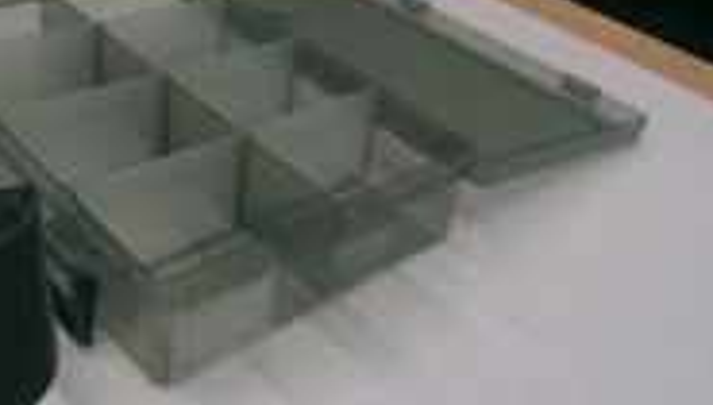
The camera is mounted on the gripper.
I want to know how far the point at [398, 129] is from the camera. Approx. 31.8cm.
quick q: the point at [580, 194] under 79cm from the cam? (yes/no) Yes.
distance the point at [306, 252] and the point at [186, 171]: Approx. 5.1cm.
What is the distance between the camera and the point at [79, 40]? Approx. 32.7cm.
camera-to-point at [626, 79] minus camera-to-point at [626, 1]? Approx. -149.7cm.
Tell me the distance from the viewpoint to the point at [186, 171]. Approx. 26.7cm.
